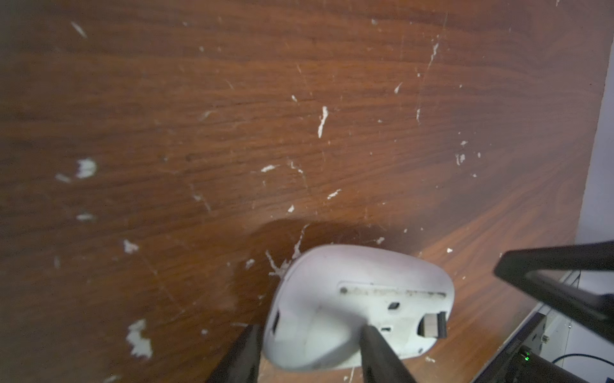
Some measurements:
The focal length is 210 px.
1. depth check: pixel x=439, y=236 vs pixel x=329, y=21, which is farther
pixel x=439, y=236
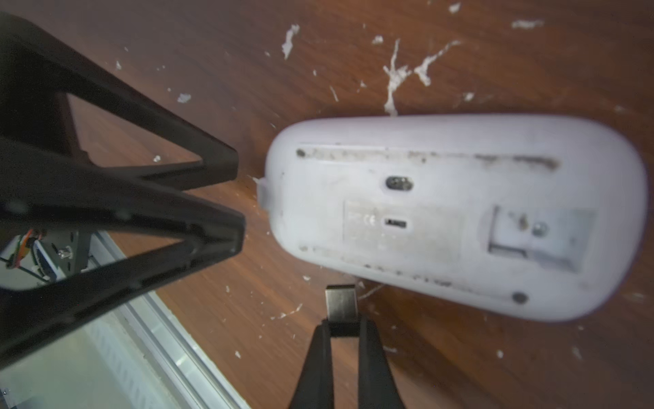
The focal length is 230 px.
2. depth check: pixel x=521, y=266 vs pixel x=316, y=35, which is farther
pixel x=316, y=35
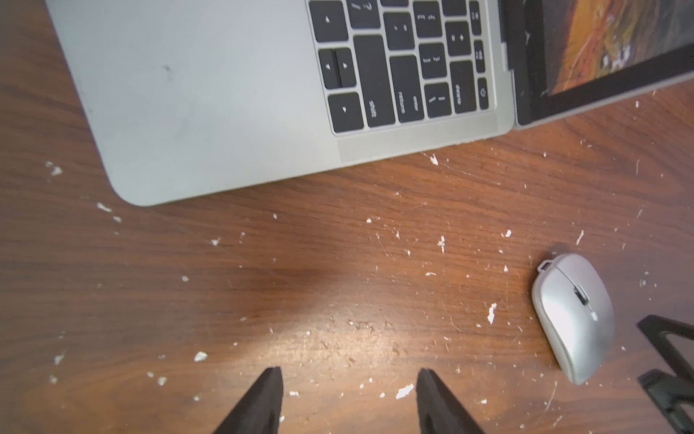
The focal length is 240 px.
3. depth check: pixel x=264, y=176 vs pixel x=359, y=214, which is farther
pixel x=359, y=214
